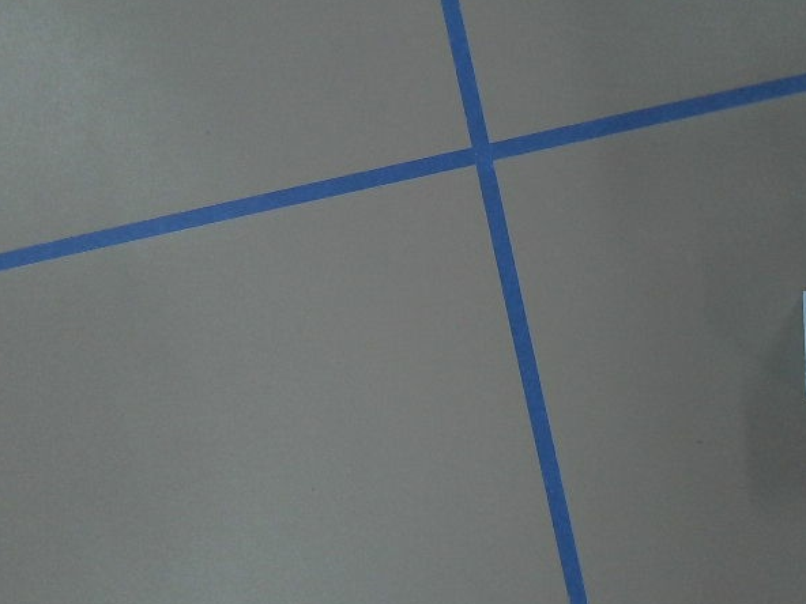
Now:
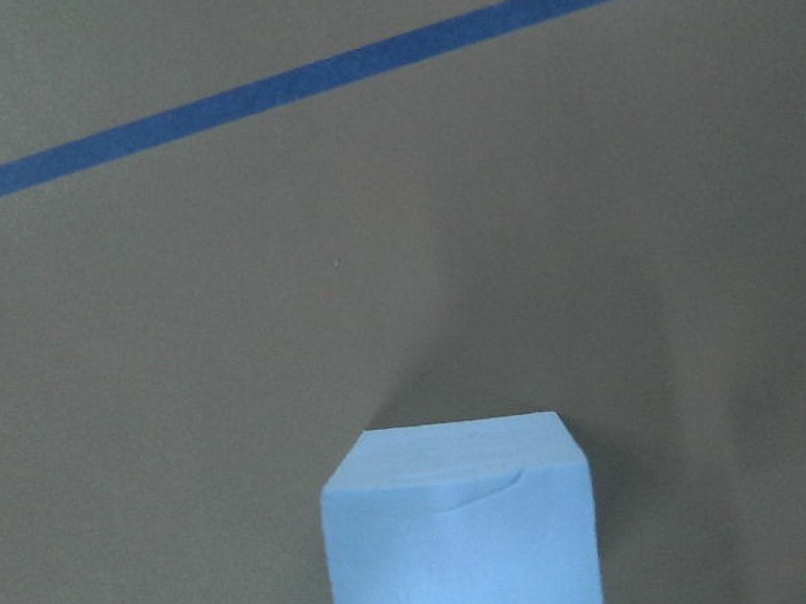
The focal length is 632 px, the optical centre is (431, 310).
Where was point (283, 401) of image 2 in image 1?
[750, 276]
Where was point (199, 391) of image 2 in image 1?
[700, 266]
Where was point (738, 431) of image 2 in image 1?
out of view
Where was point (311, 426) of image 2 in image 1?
[765, 292]
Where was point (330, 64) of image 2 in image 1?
[796, 84]
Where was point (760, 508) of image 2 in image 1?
out of view
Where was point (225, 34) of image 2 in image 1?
[736, 61]
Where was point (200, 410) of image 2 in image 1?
[700, 277]
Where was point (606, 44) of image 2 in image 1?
out of view
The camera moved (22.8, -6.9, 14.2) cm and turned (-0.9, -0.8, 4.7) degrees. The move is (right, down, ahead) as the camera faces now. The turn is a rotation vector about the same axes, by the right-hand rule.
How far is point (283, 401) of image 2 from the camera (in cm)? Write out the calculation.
Match in image 1: (750, 276)
Lens distortion: small
With the camera's turn undone = (750, 276) rotated by (0.9, 0.8, -4.7) degrees = (757, 239)
Disparity in x = 757 - 283 = 474 px
Pixels from centre = 757 - 431 = 326 px
Depth = (focal length * move right - pixels from centre * move ahead) / disparity = (632 * 22.8 - 326 * 14.2) / 474 = (14409.6 - 4629.2) / 474 = 9780.4 / 474 = 20.6 cm
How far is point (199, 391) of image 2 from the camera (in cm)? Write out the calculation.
Match in image 1: (700, 266)
Lens distortion: small
With the camera's turn undone = (700, 266) rotated by (0.9, 0.8, -4.7) degrees = (706, 233)
Disparity in x = 706 - 199 = 507 px
Pixels from centre = 706 - 431 = 275 px
Depth = (focal length * move right - pixels from centre * move ahead) / disparity = (632 * 22.8 - 275 * 14.2) / 507 = (14409.6 - 3905) / 507 = 10504.6 / 507 = 20.7 cm
